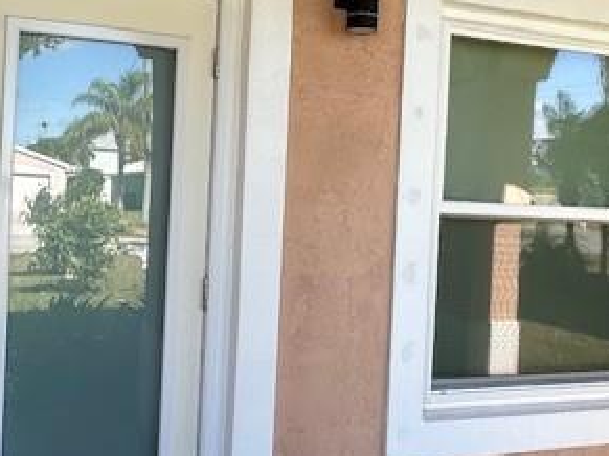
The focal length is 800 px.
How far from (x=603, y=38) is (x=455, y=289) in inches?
51.8

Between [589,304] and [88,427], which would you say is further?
[589,304]

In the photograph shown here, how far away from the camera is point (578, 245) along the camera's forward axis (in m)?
3.84

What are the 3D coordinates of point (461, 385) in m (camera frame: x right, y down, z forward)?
(0.65, 0.66, 3.51)

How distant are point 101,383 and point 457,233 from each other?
160 centimetres

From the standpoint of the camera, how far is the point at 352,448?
3163mm

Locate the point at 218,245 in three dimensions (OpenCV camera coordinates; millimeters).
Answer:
(-321, 64, 2936)

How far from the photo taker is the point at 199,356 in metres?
2.98

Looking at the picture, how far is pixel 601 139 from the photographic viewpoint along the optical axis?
3.84 m

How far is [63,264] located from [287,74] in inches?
41.8

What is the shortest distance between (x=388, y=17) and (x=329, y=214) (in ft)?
2.61

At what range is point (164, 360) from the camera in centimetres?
293

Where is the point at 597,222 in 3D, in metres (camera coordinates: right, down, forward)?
(1.34, -0.03, 3.86)

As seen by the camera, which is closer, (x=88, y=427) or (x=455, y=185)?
(x=88, y=427)

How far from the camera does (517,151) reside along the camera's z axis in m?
3.60

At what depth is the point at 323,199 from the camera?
3042 mm

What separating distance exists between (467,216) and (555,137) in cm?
60

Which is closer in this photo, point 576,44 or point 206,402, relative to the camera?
point 206,402

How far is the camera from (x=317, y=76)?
9.84 ft

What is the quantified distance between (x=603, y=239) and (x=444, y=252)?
92 centimetres

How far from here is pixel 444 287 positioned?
11.4 feet
